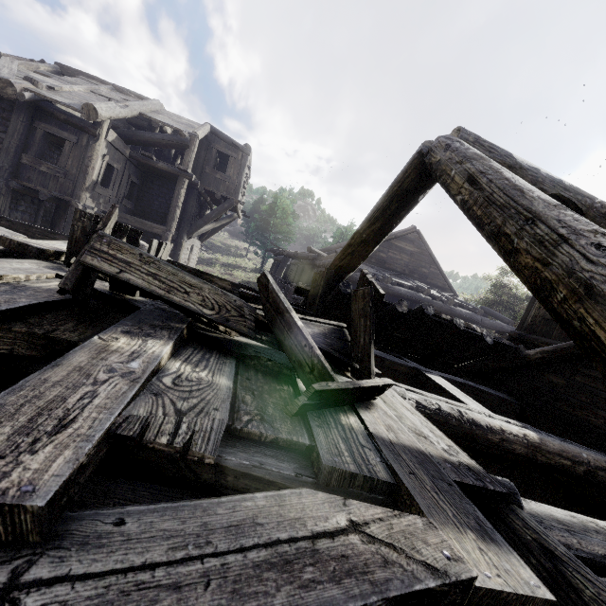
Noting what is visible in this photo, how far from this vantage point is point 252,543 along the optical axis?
2.69 ft

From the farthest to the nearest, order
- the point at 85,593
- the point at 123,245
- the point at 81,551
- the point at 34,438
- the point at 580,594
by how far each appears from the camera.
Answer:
the point at 123,245, the point at 580,594, the point at 34,438, the point at 81,551, the point at 85,593

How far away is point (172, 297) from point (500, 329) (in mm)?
20120

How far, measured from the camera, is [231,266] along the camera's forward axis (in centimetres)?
3219

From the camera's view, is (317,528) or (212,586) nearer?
(212,586)

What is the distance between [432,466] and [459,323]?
5.32 metres

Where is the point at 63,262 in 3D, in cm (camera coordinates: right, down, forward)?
(-240, -40, 304)

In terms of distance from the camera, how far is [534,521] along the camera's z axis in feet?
5.42

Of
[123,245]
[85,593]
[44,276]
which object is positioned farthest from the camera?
[44,276]

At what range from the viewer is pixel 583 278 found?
1.33 m

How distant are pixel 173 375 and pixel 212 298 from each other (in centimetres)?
64

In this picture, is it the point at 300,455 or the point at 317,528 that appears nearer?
the point at 317,528

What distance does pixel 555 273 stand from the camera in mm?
1459

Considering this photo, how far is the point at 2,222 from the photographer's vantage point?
6.57 meters

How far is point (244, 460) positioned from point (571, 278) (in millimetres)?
1641

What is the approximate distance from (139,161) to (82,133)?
2.67 m

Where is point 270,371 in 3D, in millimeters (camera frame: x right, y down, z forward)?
(-228, 479, 2115)

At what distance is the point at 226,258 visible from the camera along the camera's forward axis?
36.8m

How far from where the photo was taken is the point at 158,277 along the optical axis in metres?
1.87

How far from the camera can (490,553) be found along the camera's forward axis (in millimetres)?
1113

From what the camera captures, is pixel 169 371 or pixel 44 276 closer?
pixel 169 371

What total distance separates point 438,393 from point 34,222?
1544 centimetres

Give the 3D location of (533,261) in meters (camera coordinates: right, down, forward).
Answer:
(1.23, -0.22, 1.61)
